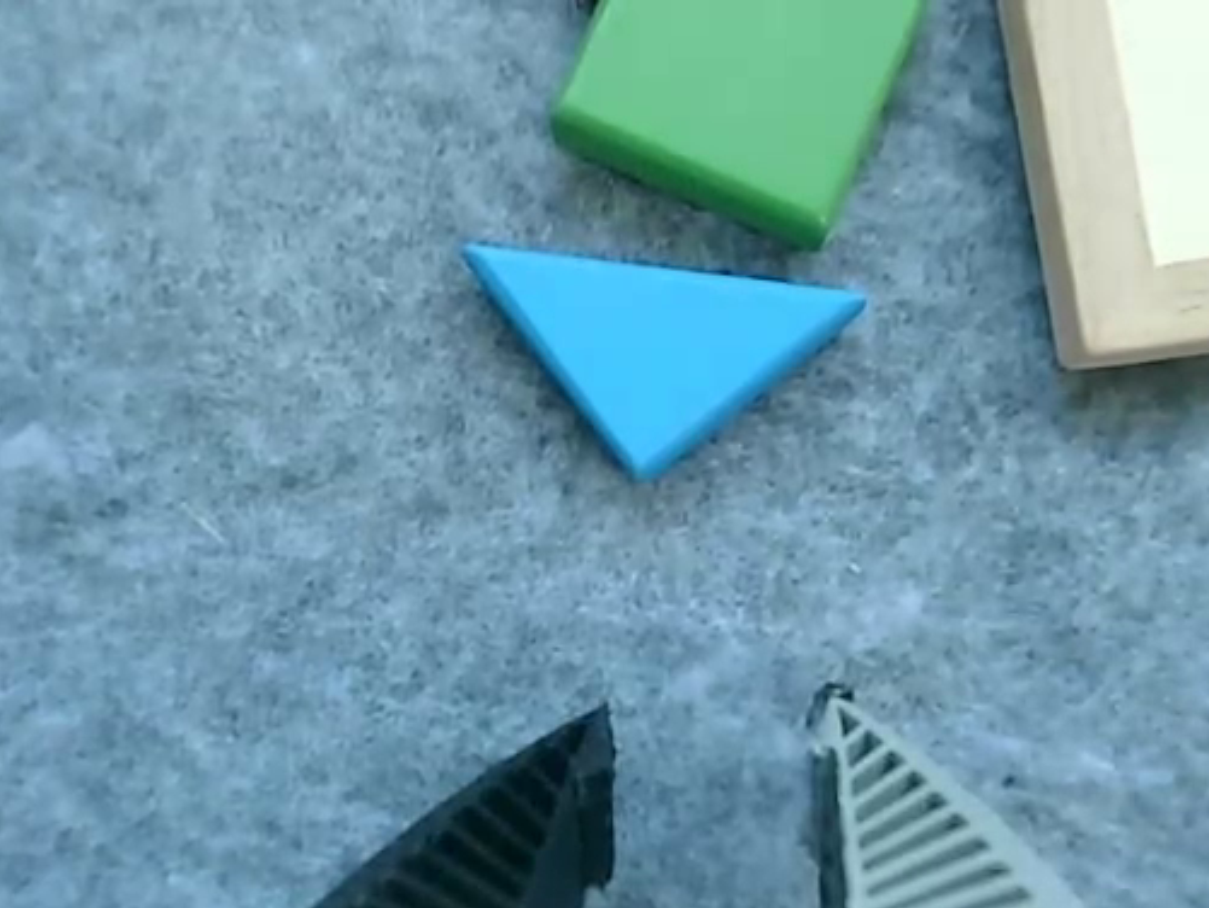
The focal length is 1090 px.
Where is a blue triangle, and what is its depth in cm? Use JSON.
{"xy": [660, 346], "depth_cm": 12.2}
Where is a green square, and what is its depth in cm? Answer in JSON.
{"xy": [737, 100], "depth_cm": 12.2}
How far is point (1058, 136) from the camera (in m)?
0.123
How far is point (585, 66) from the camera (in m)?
0.122
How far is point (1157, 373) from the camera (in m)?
0.130
